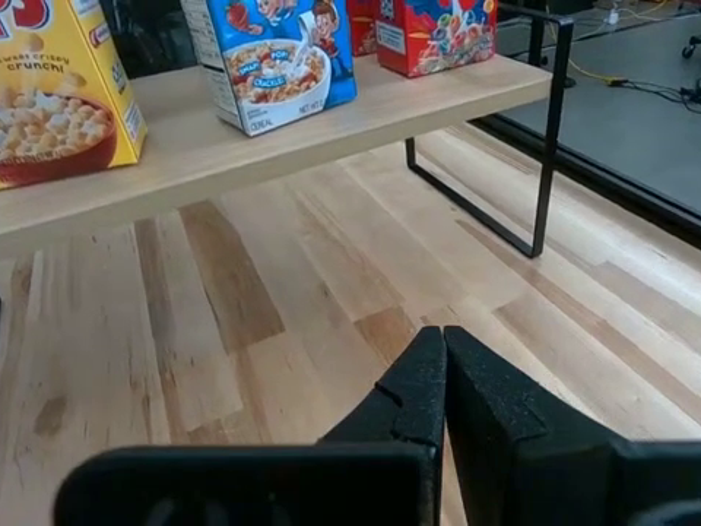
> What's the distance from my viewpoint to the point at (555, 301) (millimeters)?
334 millimeters.
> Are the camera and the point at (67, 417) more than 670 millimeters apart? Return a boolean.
False
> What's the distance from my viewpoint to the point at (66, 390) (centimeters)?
33.5 centimeters.
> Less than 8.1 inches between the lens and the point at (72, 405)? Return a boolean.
False
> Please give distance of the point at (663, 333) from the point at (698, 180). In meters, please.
2.050 meters.
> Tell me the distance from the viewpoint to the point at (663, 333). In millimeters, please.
296 millimeters.
